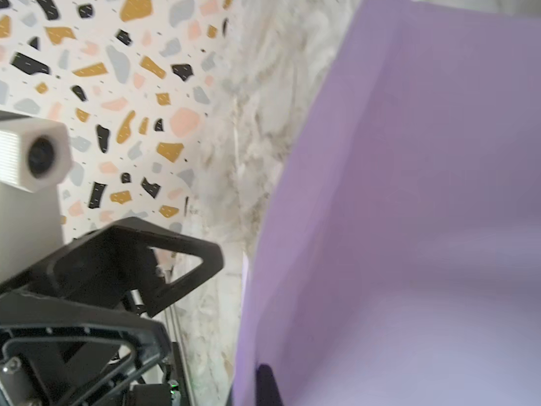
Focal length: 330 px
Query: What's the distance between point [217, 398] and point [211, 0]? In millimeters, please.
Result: 630 millimeters
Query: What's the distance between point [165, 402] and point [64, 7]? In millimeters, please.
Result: 615 millimeters
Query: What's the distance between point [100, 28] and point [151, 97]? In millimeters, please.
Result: 139 millimeters
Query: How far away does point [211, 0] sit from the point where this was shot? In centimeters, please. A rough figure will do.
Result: 63 centimeters
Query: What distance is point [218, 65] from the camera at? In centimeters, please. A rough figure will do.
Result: 60 centimeters
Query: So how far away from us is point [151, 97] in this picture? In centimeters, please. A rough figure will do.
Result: 64 centimeters
